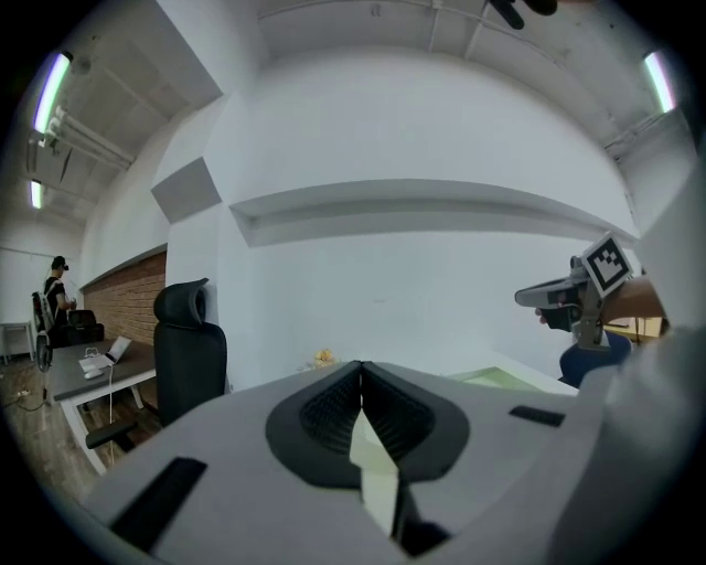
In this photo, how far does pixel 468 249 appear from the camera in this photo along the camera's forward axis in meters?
0.67

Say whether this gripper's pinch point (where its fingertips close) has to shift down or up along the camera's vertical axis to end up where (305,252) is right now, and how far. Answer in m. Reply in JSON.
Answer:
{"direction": "up", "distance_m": 0.184}

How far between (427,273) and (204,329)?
83.1 centimetres

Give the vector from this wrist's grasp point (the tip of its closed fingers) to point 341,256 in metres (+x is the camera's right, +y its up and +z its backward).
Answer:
(-0.070, 0.161, -0.575)

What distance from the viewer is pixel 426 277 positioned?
0.67m

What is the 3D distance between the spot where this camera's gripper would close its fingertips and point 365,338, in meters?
0.58

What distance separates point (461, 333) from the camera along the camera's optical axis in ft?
2.13

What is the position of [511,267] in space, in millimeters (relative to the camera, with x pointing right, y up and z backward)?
(774, 74, -654)

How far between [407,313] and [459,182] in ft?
1.86

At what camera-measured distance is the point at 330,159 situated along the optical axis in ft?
1.77

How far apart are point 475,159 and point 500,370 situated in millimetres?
802

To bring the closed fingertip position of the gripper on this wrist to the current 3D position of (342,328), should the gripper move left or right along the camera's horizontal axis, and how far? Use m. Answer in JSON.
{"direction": "left", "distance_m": 0.065}

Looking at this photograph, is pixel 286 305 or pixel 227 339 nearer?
pixel 227 339

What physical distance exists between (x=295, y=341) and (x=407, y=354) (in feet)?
1.59

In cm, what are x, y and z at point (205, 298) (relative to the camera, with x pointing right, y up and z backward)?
(-56.7, -6.1, -50.0)

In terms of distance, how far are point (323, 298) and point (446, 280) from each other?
0.53 m

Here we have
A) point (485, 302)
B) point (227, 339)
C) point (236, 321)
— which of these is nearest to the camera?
point (227, 339)

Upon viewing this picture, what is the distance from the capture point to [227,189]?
1.739 ft

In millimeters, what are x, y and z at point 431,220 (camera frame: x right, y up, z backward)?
(335, 277, -678)

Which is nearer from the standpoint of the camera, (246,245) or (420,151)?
(420,151)

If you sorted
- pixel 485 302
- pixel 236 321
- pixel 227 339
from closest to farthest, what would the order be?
pixel 227 339 < pixel 236 321 < pixel 485 302

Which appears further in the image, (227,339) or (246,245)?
(246,245)

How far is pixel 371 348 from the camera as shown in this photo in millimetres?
662

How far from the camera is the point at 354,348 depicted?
0.66 meters

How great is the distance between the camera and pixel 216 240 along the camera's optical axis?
51.5 cm

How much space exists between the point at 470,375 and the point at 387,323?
1.171ft

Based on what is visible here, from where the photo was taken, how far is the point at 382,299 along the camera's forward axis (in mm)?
671
